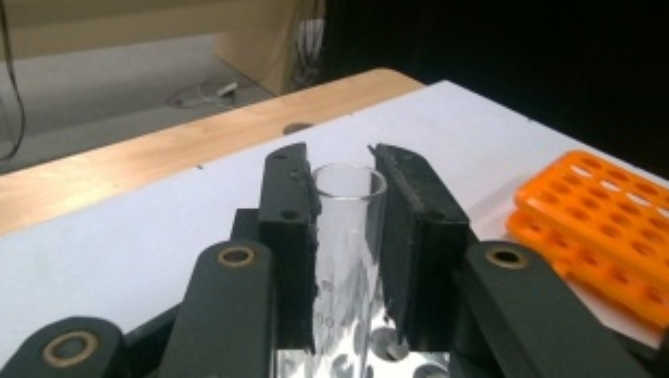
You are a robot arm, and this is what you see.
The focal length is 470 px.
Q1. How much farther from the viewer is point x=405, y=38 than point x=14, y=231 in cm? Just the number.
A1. 117.2

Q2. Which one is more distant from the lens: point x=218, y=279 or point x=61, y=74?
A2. point x=61, y=74

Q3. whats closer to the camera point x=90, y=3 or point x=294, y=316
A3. point x=294, y=316

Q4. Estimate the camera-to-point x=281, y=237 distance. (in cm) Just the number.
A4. 8.1

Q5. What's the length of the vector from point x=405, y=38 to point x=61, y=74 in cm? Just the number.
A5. 142.0

